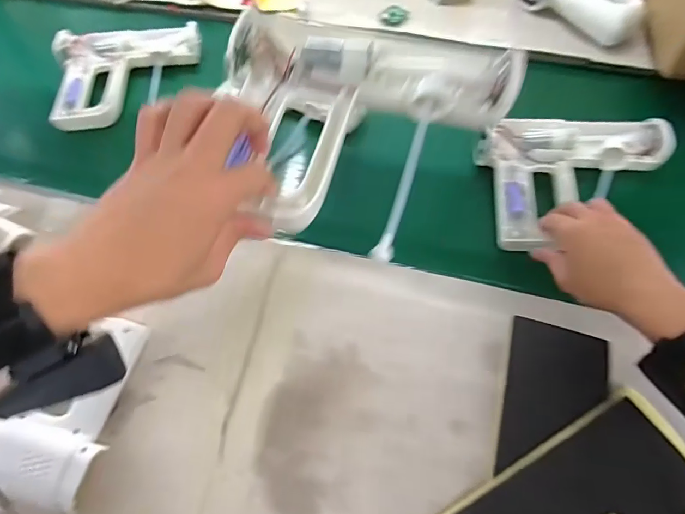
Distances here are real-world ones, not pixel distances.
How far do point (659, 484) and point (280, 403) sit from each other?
1.088 feet

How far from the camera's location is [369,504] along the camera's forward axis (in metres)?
0.394

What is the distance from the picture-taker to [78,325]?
0.207 m

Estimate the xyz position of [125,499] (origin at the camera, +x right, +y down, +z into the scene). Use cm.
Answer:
(-20.3, 22.6, 38.0)

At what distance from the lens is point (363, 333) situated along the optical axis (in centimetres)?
45.5

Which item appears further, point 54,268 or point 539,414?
point 539,414

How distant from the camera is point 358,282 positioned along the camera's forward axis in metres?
0.475

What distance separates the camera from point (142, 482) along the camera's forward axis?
38.8 cm

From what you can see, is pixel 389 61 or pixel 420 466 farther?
pixel 420 466

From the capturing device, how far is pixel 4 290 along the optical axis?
0.191 metres

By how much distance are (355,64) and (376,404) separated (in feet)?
1.006

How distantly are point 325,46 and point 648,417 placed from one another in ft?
1.431

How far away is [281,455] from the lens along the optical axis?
0.413 meters

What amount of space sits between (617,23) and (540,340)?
19.52 inches

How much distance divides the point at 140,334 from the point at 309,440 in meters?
0.206

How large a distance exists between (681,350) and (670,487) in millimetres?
131

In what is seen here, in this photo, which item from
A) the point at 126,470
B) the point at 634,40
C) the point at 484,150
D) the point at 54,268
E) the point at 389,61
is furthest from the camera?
the point at 634,40

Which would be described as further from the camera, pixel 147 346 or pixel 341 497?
pixel 147 346

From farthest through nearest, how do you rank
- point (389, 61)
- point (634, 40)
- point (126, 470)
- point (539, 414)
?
point (634, 40)
point (539, 414)
point (126, 470)
point (389, 61)

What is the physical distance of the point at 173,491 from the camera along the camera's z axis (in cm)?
38.8

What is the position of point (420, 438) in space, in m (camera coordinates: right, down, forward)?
(0.070, 0.169, 0.418)

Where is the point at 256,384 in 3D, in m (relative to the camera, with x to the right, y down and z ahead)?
(-0.090, 0.131, 0.438)

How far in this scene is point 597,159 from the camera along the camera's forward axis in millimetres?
571
